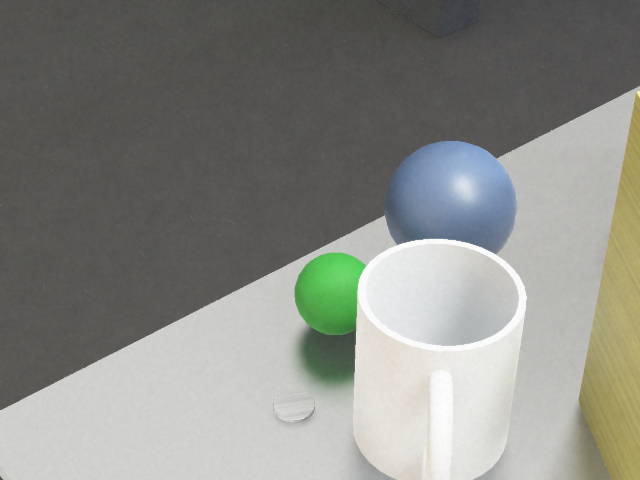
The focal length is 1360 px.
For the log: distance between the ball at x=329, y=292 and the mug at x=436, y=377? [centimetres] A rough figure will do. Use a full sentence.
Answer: Measured in 3D, the distance from the ball at x=329, y=292 to the mug at x=436, y=377 is 11cm.
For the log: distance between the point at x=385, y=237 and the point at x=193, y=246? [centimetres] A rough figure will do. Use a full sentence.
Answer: Measured in 3D, the distance from the point at x=385, y=237 to the point at x=193, y=246 is 130cm.
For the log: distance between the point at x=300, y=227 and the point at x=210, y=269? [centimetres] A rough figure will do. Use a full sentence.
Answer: Measured in 3D, the distance from the point at x=300, y=227 to the point at x=210, y=269 is 16cm.
